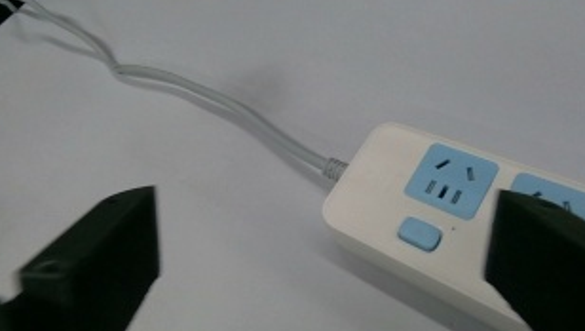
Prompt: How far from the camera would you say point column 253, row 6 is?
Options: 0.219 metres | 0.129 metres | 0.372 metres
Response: 0.372 metres

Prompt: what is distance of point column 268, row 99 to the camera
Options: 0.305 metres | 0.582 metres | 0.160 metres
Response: 0.305 metres

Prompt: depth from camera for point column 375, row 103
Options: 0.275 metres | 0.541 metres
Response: 0.275 metres

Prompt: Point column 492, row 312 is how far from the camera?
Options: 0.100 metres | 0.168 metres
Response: 0.168 metres

